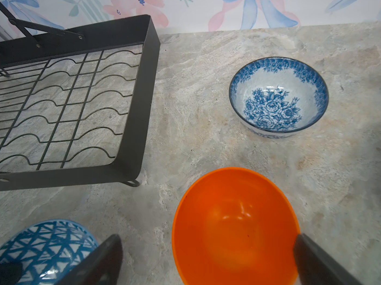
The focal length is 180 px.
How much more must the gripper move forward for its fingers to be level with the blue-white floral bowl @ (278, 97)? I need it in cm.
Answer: 21.3cm
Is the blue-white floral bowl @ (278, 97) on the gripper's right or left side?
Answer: right
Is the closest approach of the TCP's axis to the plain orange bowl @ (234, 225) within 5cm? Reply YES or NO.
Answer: NO
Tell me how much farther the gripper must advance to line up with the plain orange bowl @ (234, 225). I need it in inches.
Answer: 3.2in
